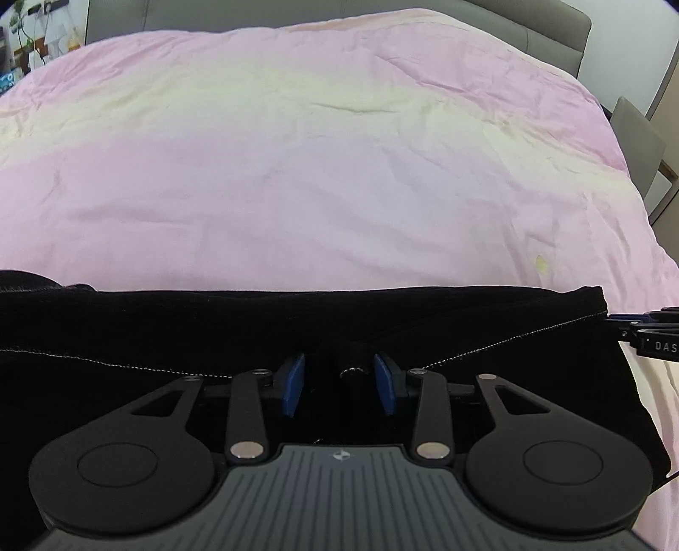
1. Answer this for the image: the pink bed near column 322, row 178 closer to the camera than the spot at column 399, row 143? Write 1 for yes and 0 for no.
1
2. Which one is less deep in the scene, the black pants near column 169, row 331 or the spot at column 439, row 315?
black pants near column 169, row 331
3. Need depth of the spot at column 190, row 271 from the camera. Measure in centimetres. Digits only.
20.9
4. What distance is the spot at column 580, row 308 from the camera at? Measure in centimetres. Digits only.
19.3
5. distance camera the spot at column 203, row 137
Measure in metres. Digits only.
0.305
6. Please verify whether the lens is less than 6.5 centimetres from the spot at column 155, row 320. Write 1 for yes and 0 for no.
0
